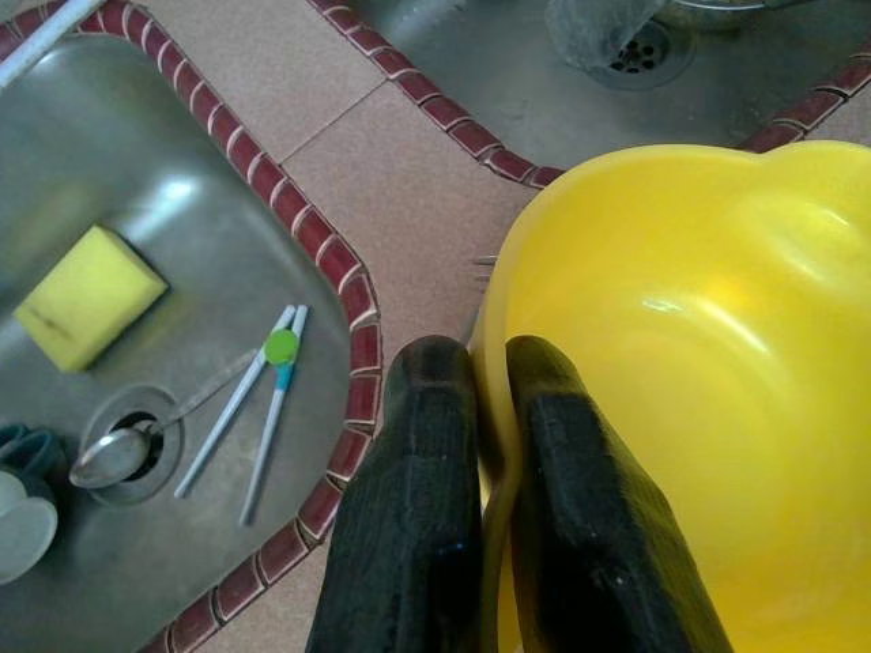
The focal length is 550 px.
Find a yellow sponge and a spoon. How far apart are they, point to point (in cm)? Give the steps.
Yellow sponge: pixel (86, 294), depth ~ 40.2 cm
Spoon: pixel (116, 453), depth ~ 39.0 cm
Gap in the image plane ~ 11.8 cm
Depth gap = 40.2 - 39.0 = 1.2 cm
Straight-line distance = sqrt(gap in the image plane**2 + depth gap**2) = sqrt(11.8**2 + 1.2**2) = 11.9 cm
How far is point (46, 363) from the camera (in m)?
0.420
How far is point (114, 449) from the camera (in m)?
0.391
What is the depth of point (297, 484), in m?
0.355
